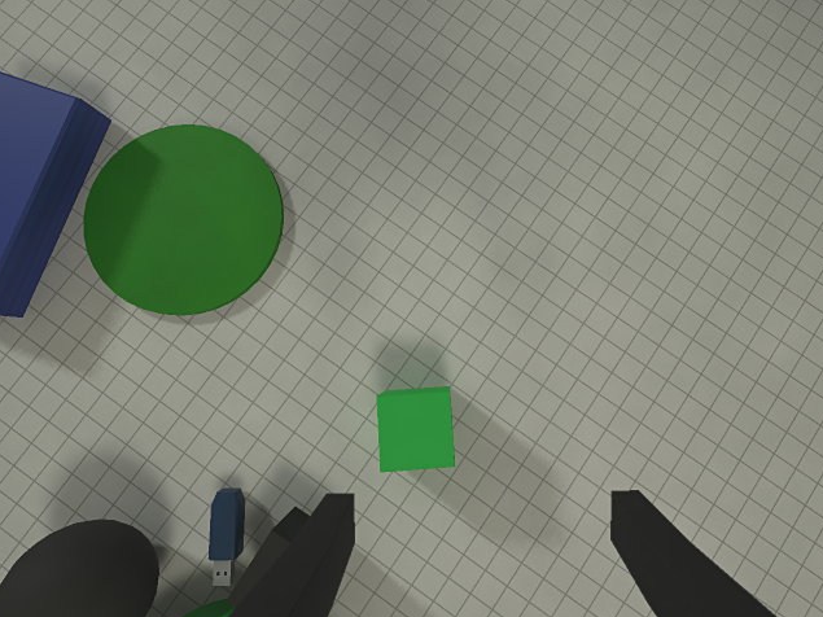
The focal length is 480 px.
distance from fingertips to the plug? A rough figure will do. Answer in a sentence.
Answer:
Right now, the plug is 15 cm from the gripper tips.
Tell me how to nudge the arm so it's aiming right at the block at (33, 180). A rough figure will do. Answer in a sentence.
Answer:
The gripper is lined up with the block at (33, 180) once it moves 21 cm to the left and 11 cm up.
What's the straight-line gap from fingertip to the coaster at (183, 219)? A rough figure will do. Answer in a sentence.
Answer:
Right now, the coaster is 21 cm from the gripper tips.
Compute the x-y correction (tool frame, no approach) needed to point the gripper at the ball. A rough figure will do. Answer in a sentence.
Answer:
To aim the arm at the ball, jog it 15 cm to the left and 5 cm down.
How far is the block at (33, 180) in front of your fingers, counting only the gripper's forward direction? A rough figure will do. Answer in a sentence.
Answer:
Depth-wise, along the approach, the block at (33, 180) lies in front of the fingers by 10 cm.
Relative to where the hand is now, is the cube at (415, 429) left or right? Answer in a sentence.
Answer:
Measured against the claw, the cube at (415, 429) lies left.
